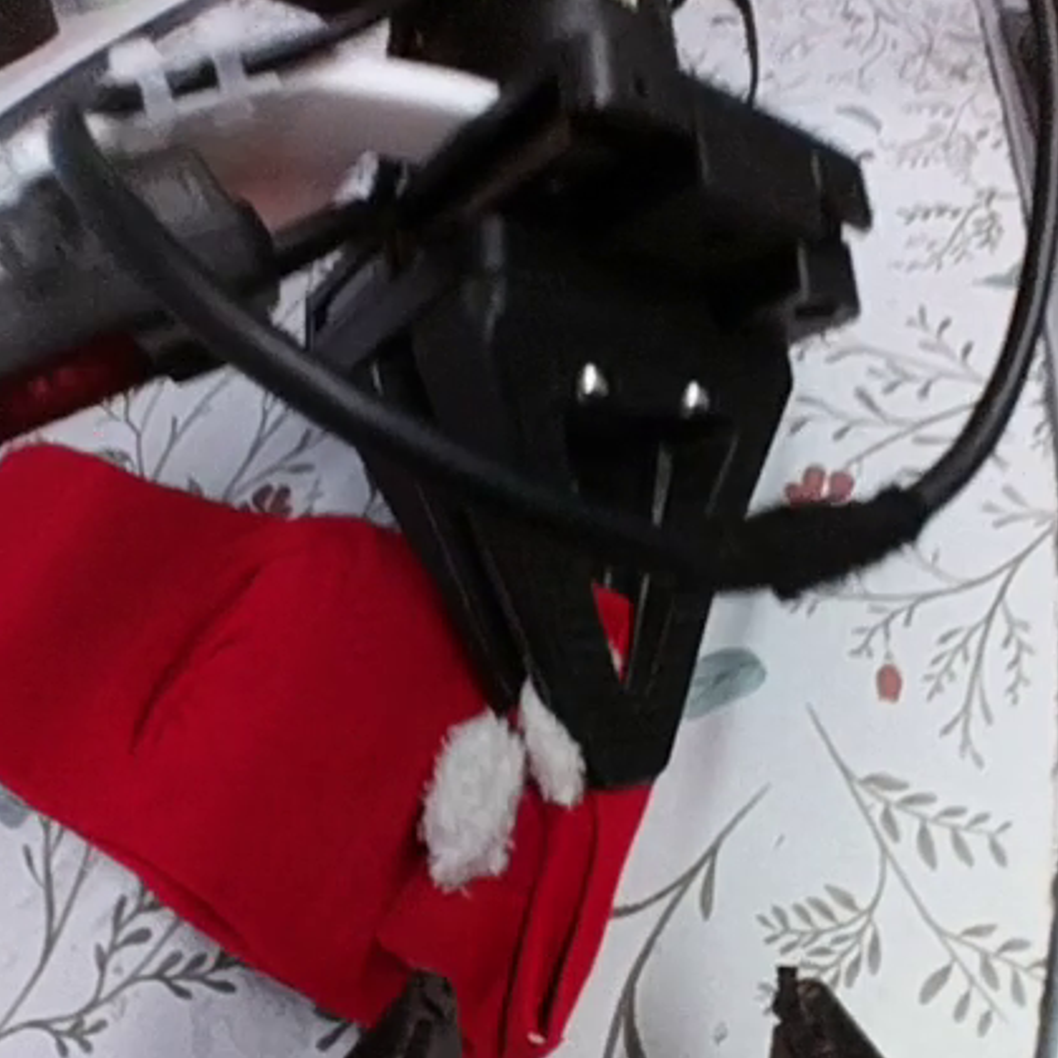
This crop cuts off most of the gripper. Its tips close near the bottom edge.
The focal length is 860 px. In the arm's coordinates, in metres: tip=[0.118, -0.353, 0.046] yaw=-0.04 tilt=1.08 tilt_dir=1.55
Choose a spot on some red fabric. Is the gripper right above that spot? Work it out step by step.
Red fabric: at (218, 688)
Spot straight below the gripper: (623, 1049)
Offset right in the picture: about -0.074 m
Offset up in the picture: about 0.059 m
Picture right, in the arm's axes = (cos(yaw), sin(yaw)) = (cos(-0.04), sin(-0.04)) = (0.999, -0.040)
Picture up, in the arm's axes = (-sin(yaw), cos(yaw)) = (0.040, 0.999)
Move = offset right * picture right + offset up * picture up = -0.074 * (0.999, -0.040) + 0.059 * (0.040, 0.999) = (-0.072, 0.062) m
Target = tip + move = (0.118, -0.353) + (-0.072, 0.062) = (0.046, -0.291) m
Length of the move = sqrt((-0.072)^2 + 0.062^2) = 0.095 m
Lined up (within 0.02 m)? 0.095 >= 0.02, so no
